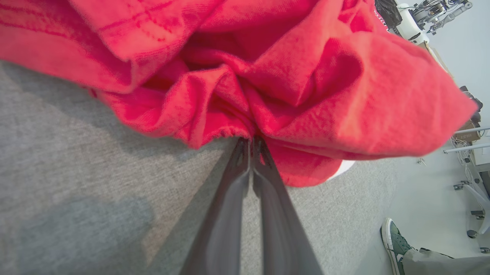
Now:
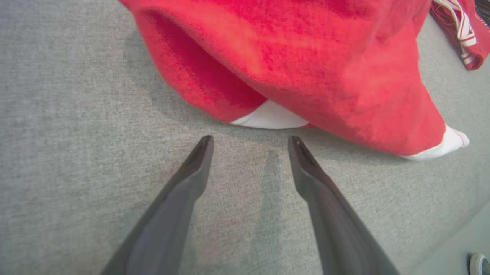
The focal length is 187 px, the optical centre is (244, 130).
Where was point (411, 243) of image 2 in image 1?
out of view
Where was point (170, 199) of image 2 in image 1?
moved
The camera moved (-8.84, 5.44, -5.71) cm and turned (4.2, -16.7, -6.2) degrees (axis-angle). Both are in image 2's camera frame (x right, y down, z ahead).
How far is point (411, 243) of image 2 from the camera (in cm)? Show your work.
In image 1: out of view, so can't triangulate
Depth ≈ 15.1 cm
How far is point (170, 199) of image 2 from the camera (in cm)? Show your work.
In image 1: it moved, so can't triangulate
Depth ≈ 6.7 cm
